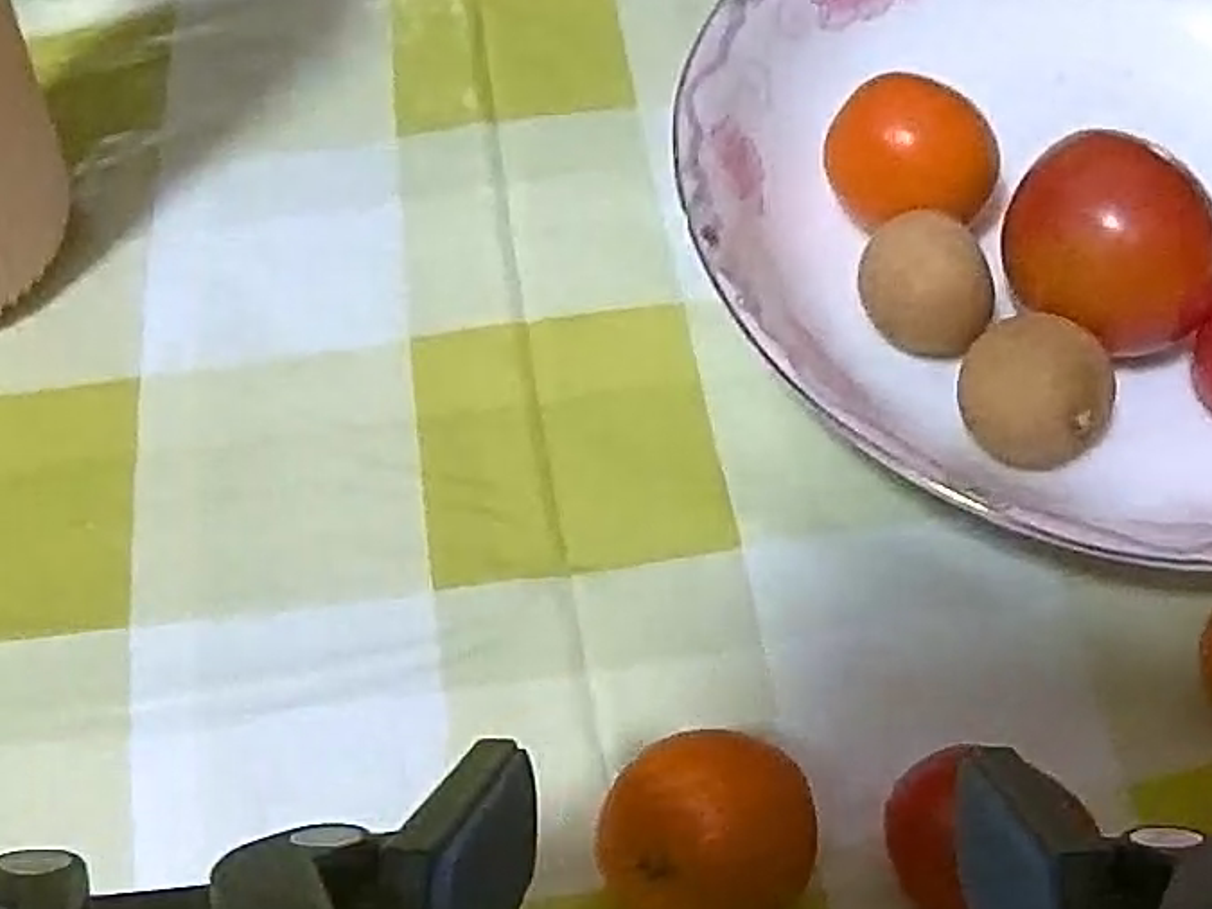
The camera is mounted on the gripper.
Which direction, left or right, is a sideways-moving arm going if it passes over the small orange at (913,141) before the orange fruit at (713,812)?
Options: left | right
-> left
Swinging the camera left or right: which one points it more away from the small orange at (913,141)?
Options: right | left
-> left
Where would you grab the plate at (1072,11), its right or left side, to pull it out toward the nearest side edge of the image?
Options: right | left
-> right
